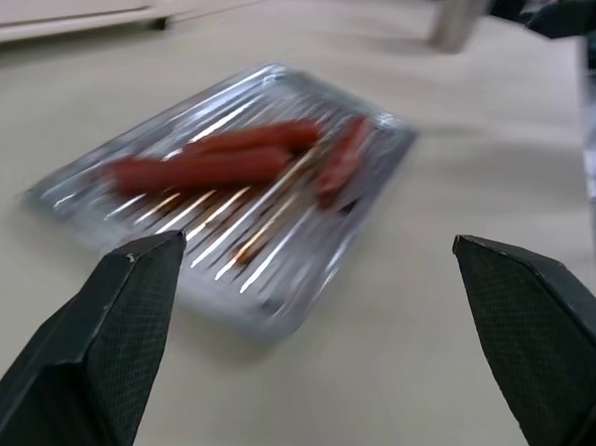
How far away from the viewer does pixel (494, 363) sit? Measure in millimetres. 83 millimetres
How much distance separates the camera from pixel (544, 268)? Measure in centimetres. 7.3 centimetres
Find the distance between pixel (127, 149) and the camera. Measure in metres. 0.227 metres
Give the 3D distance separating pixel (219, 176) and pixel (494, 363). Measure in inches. 6.4 inches
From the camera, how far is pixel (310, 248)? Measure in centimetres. 19.6 centimetres
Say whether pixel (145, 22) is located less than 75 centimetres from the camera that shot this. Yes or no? yes
